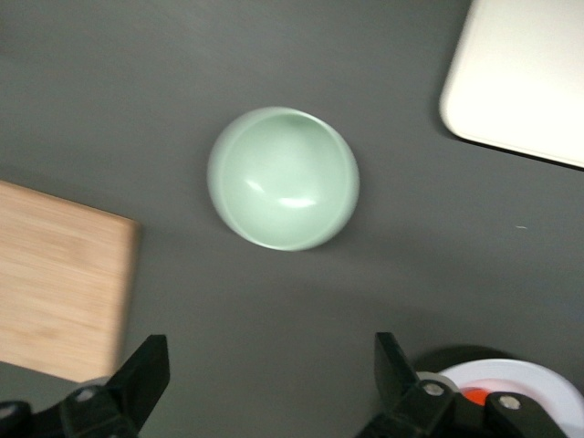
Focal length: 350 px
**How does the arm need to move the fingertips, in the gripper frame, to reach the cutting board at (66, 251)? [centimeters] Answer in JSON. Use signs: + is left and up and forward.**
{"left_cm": 26.2, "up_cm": 0.6, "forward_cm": 25.5}

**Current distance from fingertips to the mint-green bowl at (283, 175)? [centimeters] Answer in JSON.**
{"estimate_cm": 25.0}

